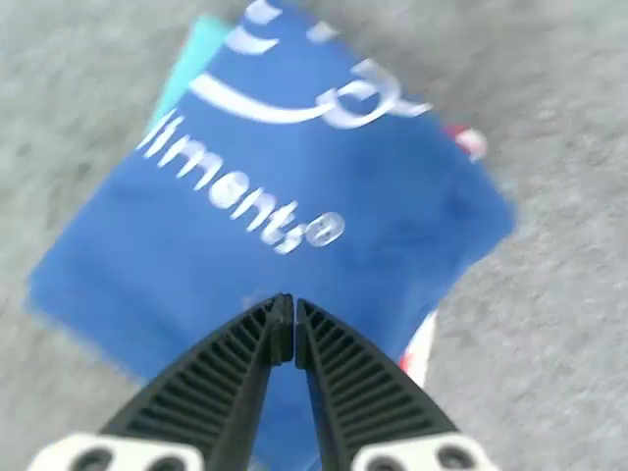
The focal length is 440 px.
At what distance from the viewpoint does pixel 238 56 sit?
0.181 m

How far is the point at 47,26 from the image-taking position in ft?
0.718

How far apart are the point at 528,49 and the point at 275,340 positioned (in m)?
0.226

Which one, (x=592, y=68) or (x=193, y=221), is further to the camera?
(x=592, y=68)

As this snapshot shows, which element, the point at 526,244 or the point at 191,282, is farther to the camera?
the point at 526,244

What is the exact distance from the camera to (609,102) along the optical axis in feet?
0.858

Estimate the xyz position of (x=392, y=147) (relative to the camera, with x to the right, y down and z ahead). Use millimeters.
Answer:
(35, -35, 187)

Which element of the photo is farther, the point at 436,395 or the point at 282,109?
the point at 436,395

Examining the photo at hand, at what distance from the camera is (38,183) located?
23.0 cm

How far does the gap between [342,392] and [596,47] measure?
0.864 feet

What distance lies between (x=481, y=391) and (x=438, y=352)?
0.133 ft

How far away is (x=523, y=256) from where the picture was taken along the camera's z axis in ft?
0.894

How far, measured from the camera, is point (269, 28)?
0.183m

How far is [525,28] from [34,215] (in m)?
0.282

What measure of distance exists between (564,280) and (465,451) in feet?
0.807

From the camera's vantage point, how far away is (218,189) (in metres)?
0.179

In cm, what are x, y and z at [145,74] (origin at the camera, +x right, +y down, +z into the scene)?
(-8.3, -8.0, 22.7)

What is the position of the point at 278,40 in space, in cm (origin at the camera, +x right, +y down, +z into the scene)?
(-1.3, -7.8, 18.2)

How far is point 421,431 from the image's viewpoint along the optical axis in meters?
0.081

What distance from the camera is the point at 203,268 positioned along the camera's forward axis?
17.7 cm

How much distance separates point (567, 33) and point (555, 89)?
3.1 cm
